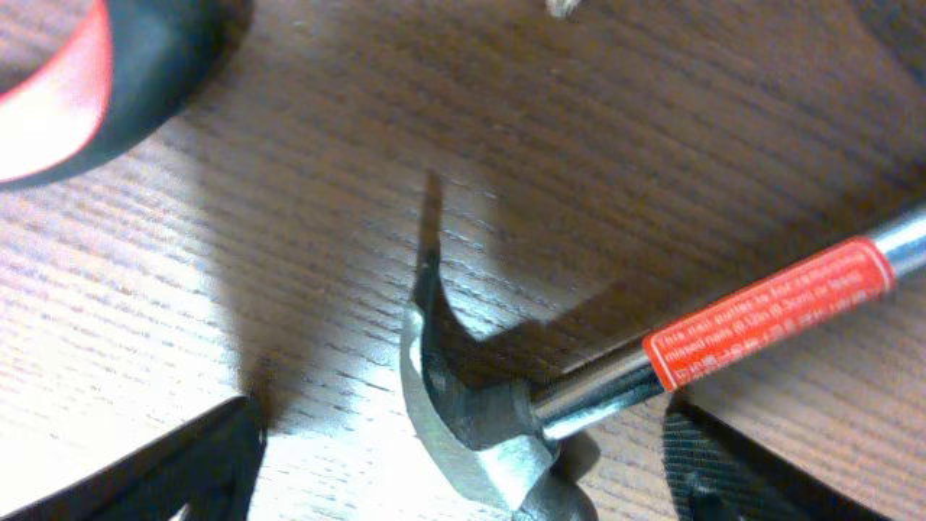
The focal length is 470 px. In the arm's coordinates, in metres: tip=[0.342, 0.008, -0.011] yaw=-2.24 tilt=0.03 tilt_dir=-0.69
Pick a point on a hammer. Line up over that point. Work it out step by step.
Hammer: at (494, 429)
Going straight down, the gripper lands at: (462, 427)
Error right in the picture: about 0.006 m
Error up in the picture: about 0.011 m
Picture right, in the arm's axes = (cos(yaw), sin(yaw)) = (cos(-2.24), sin(-2.24)) = (-0.620, -0.784)
Picture up, in the arm's axes = (-sin(yaw), cos(yaw)) = (0.784, -0.620)
Move = error right * picture right + error up * picture up = 0.006 * (-0.620, -0.784) + 0.011 * (0.784, -0.620) = (0.005, -0.012) m
Target = tip + move = (0.342, 0.008) + (0.005, -0.012) = (0.347, -0.004) m
Length of the move = sqrt(0.005^2 + (-0.012)^2) = 0.013 m
Lined up before the move (within 0.02 m)? 0.013 < 0.02, so yes
